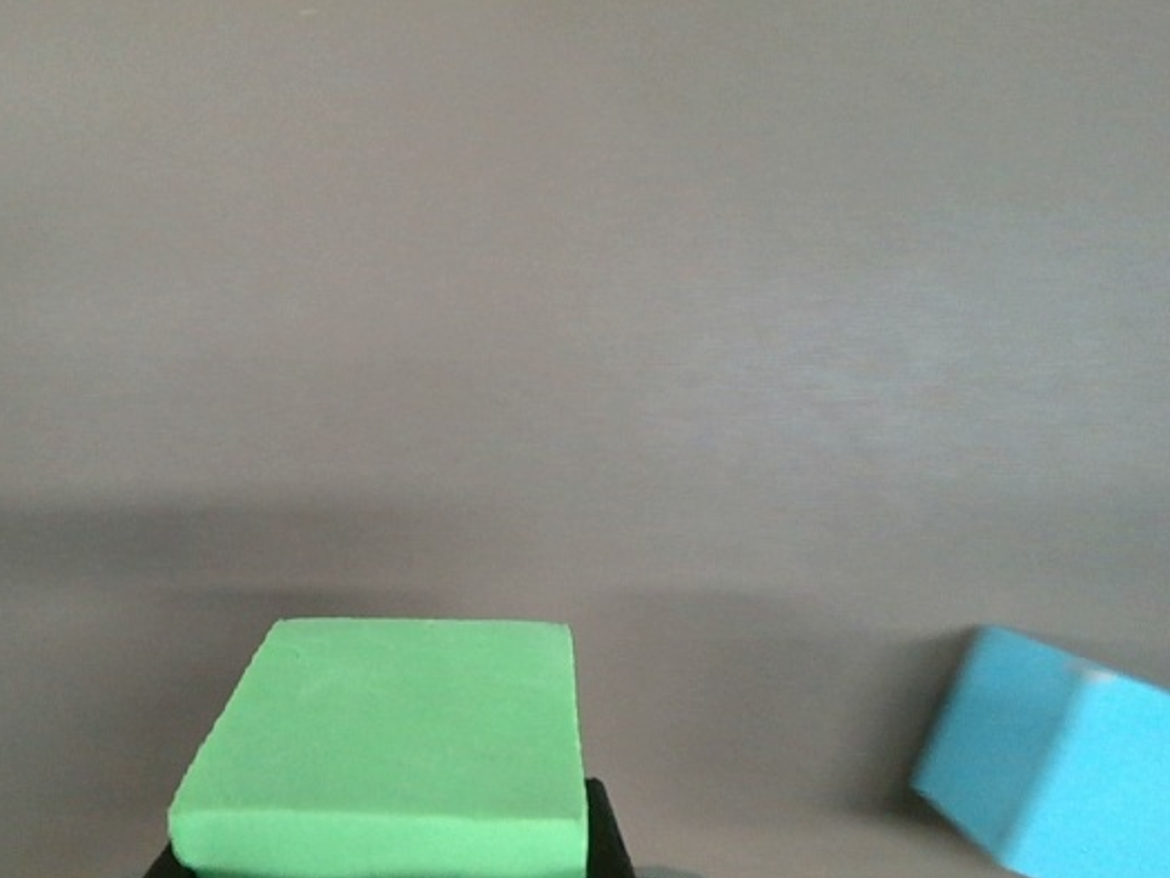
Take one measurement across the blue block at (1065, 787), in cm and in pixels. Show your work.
True size ≈ 6.0 cm
Edge pixels: (1031, 876), (1111, 671)
Size in the image = √((1111 − 1031)² + (876 − 671)²) = 220 px
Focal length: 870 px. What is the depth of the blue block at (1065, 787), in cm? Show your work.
Distance from the camera = focal length × true size ÷ size in the image = 870 × 6.0 ÷ 220 = 23.7 cm
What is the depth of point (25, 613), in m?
0.322
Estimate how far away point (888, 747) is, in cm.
29.4
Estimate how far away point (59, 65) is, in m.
0.309
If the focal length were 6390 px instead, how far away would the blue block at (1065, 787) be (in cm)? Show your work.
Distance from the camera = focal length × true size ÷ size in the image = 6390 × 6.0 ÷ 220 = 174.3 cm
